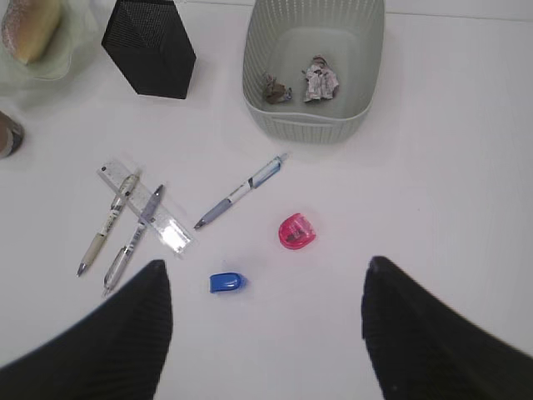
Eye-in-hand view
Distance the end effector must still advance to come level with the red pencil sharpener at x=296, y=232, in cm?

It's 31.2 cm.

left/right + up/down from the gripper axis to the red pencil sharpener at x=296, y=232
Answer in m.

Go 0.044 m to the right and 0.177 m down.

